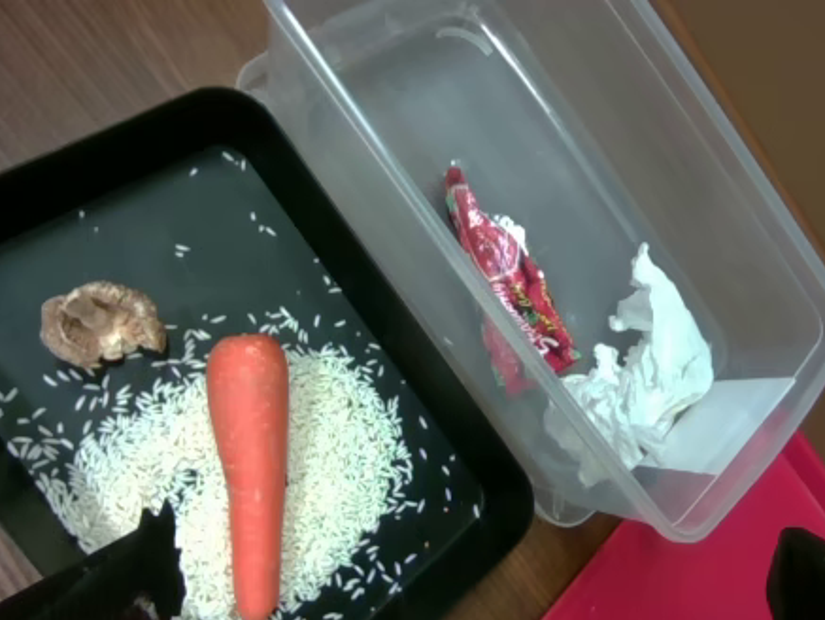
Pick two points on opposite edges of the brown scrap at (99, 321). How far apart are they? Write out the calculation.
True size ≈ 3.7 cm
Edge pixels: (88, 282), (110, 361)
Size in pixels = √((110 − 88)² + (361 − 282)²) = 82 px
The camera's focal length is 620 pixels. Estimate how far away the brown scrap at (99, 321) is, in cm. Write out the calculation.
Depth = focal length × true size / size in pixels = 620 × 3.7 / 82 = 28.0 cm
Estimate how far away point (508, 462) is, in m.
0.317
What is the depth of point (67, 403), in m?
0.275
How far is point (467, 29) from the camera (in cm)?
40.5
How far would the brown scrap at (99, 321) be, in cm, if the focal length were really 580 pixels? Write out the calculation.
Depth = focal length × true size / size in pixels = 580 × 3.7 / 82 = 26.2 cm
